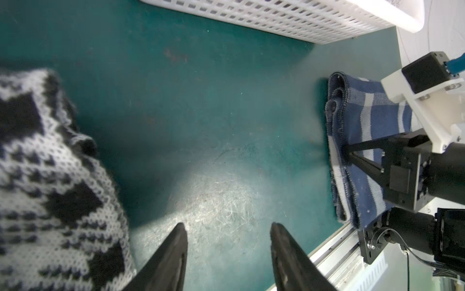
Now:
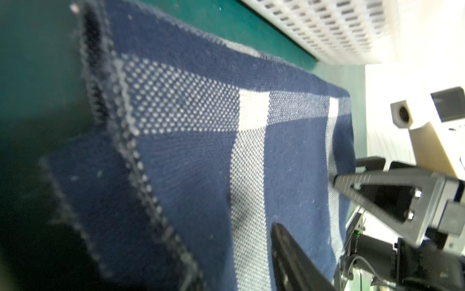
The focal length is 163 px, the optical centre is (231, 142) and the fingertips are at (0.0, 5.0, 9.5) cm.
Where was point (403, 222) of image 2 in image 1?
[380, 174]
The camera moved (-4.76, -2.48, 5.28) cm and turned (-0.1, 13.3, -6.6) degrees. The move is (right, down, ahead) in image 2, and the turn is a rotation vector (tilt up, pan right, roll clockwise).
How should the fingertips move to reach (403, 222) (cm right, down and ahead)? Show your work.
Match in image 1: (380, 174)
Lens distortion: small
Corrected for the turn = (380, 174) rotated by (0.1, -13.3, 6.6) degrees = (318, 181)
Shift in x = 318 - 403 = -85 px
Pixels from centre = 318 - 231 = 87 px
Depth = (focal length * move right - pixels from centre * move ahead) / shift = (163 * (-4.76) - 87 * 5.28) / (-85) = (-775.88 - 459.36) / (-85) = -1235.24 / (-85) = 14.5 cm
Right of the camera ≈ 15.5 cm
Down from the camera ≈ 6.7 cm
From the fingertips = (right, down, depth) - fingertips = (15.5, 6.7, 14.5) - (0.0, 5.0, 9.5) = (15.5, 1.7, 5.0) cm
Would closing now pinch that exact spot? no
